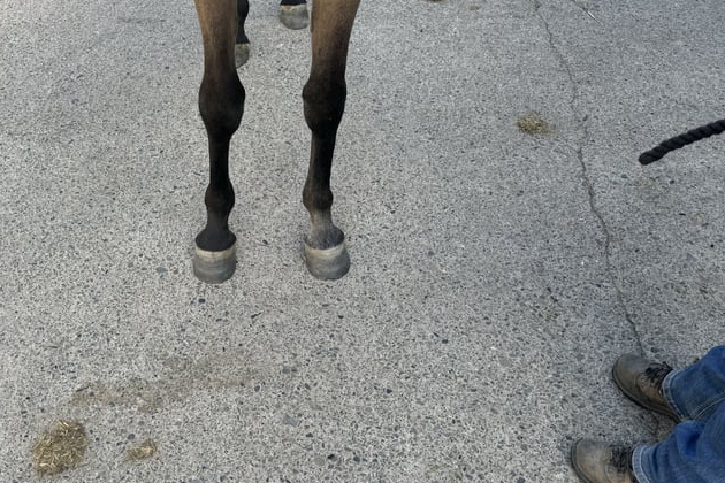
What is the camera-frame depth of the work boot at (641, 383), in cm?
197.1
